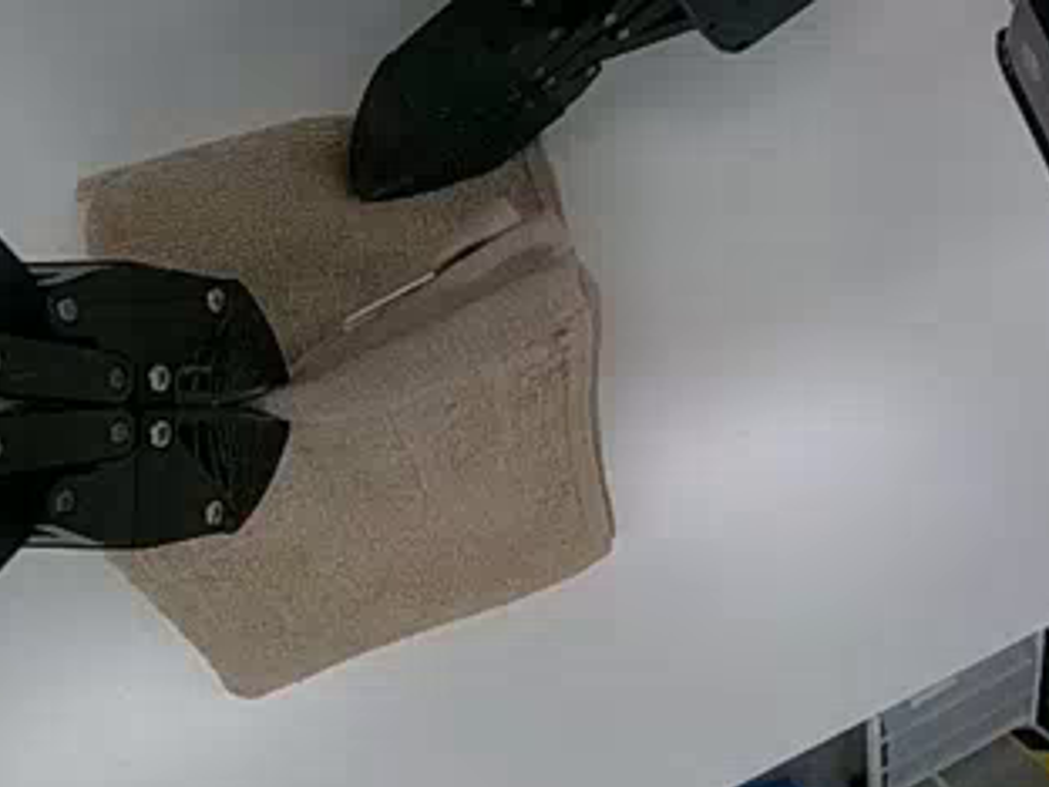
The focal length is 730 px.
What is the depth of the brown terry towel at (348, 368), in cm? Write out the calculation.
Physical size ~ 22.6 cm
Endpoints: (325, 119), (375, 648)
Size in pixels = sqrt((375 - 325)**2 + (648 - 119)**2) = 531 px
Depth = focal length * physical size / size in pixels = 730 * 22.6 / 531 = 31.1 cm
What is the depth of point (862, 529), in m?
0.448
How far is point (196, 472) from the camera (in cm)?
16.5
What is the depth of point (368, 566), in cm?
30.5
